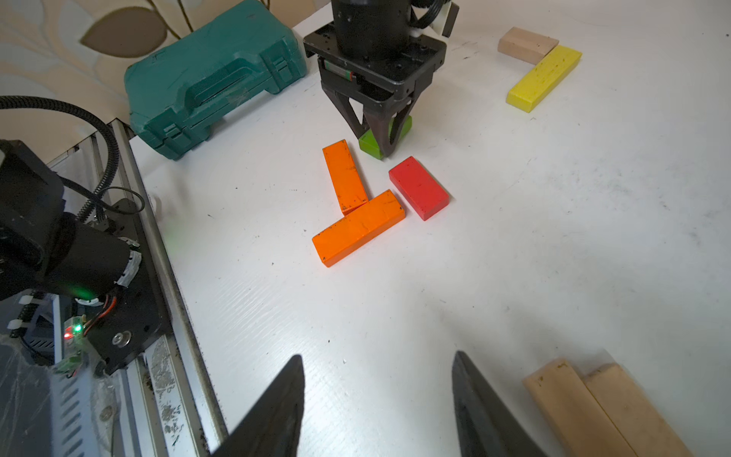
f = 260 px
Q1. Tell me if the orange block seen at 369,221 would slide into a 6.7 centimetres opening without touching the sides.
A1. yes

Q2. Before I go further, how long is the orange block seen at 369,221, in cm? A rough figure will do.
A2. 9

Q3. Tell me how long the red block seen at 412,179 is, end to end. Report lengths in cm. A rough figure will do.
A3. 6

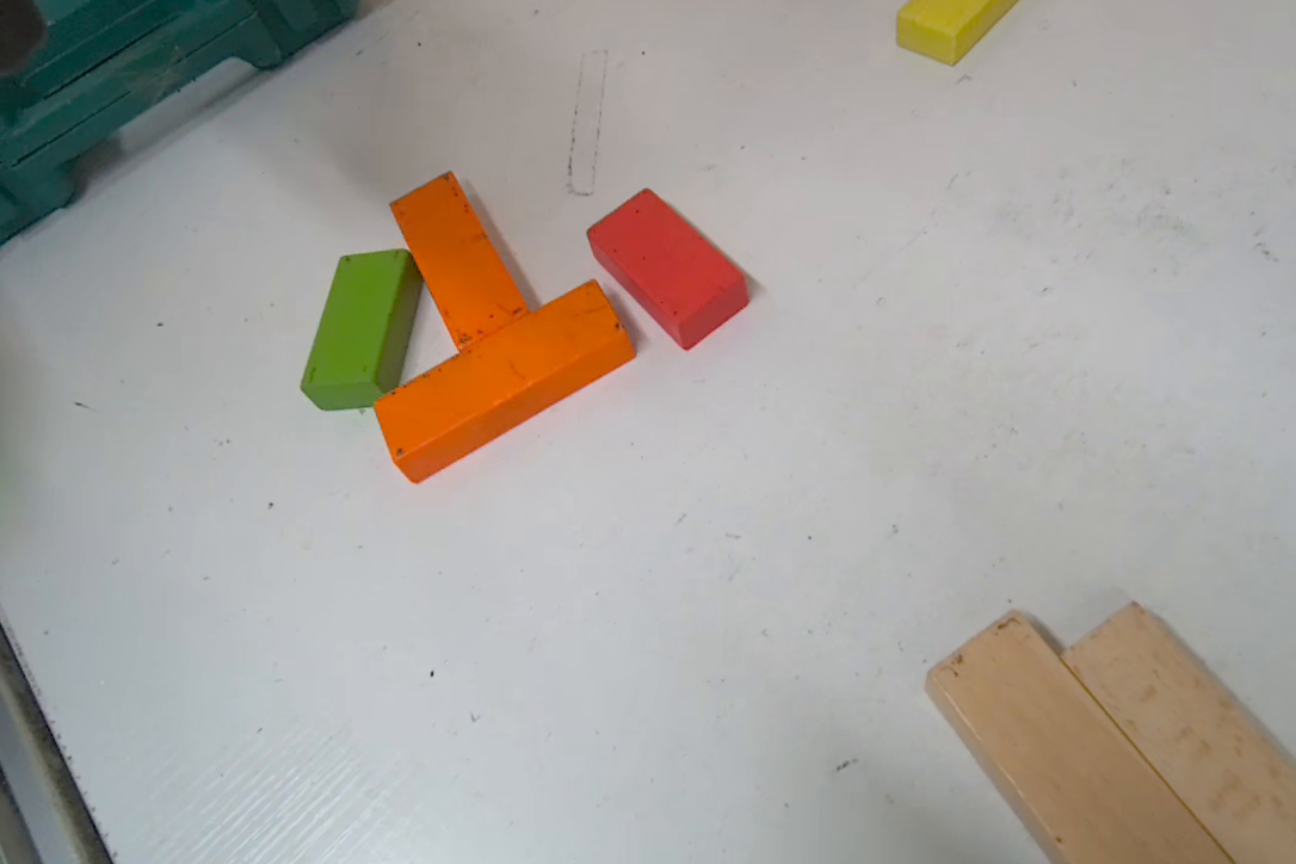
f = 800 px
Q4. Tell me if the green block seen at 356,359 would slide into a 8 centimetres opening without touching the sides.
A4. yes

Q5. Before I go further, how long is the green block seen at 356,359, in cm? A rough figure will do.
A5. 6

